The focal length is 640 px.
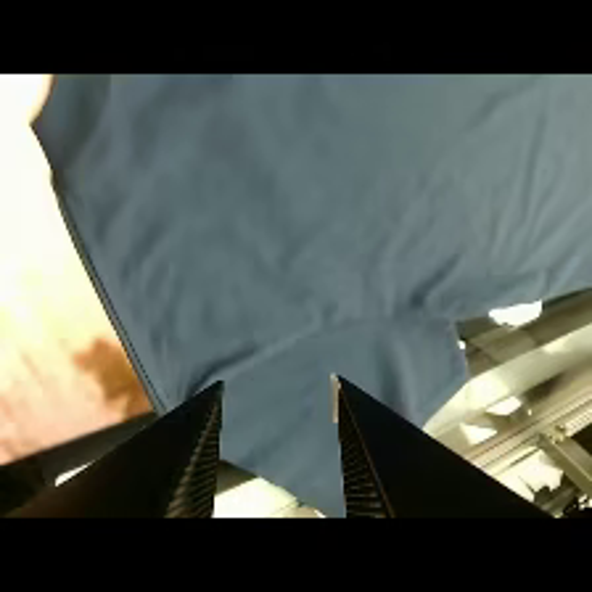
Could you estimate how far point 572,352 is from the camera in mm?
614

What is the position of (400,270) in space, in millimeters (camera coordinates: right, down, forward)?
(84, -24, 429)

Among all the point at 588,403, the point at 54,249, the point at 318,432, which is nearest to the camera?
the point at 54,249

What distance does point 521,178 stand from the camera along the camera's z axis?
474 millimetres

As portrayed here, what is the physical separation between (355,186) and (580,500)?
1.690ft

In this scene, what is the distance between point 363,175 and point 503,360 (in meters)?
0.255

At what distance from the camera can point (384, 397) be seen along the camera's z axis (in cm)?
46.2

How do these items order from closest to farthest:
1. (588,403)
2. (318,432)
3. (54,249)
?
(54,249) < (318,432) < (588,403)

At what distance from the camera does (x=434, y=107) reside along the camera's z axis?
1.317ft

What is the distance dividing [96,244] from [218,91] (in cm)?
9.6

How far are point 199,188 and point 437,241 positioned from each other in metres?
0.190

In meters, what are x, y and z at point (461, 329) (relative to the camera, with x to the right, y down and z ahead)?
(0.148, 0.018, 0.507)

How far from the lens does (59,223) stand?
0.958ft

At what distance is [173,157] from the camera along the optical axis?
312mm

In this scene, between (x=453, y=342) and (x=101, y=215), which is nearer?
(x=101, y=215)

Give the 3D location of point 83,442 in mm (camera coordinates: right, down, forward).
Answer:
(-103, 73, 339)

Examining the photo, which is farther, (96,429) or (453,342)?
(453,342)

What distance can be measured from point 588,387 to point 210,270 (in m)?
0.488

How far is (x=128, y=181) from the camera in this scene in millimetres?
304

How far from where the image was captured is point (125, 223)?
30.9cm

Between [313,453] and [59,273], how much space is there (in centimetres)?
22.2

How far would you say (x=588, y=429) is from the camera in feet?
2.176
